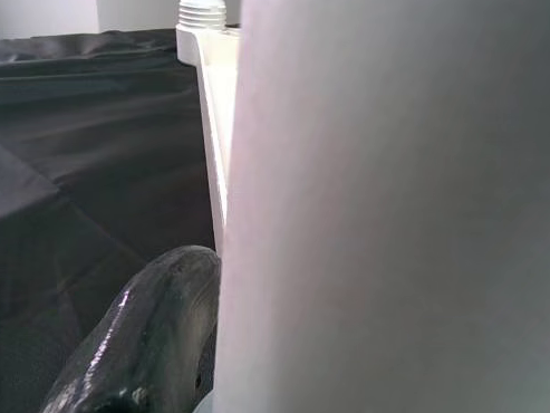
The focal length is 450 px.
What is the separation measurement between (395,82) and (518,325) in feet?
0.099

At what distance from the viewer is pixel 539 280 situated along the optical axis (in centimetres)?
4.6

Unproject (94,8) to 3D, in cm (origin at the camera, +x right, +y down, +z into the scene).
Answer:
(-37.3, -40.9, 93.3)

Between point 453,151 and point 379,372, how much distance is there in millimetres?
27

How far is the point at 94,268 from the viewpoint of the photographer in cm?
20.1

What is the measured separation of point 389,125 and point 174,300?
46mm

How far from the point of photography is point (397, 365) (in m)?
0.052

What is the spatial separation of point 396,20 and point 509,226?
2.2 centimetres

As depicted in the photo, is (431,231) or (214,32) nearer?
(431,231)

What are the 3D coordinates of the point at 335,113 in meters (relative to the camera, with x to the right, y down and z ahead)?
(0.006, -0.009, 0.043)

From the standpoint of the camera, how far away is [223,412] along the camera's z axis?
62mm

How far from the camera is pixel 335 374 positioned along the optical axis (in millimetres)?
55

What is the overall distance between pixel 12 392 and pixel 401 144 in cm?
15.6

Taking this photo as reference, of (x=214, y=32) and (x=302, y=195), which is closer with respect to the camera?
(x=302, y=195)

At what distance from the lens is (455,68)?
0.040 meters

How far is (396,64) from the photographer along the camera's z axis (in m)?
0.040

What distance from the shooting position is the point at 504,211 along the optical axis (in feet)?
0.142

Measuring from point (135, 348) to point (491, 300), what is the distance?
0.045m

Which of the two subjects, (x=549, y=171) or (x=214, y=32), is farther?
(x=214, y=32)

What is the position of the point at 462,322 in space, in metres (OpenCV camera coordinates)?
(0.021, 0.013, 0.049)

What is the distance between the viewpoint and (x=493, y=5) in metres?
0.037
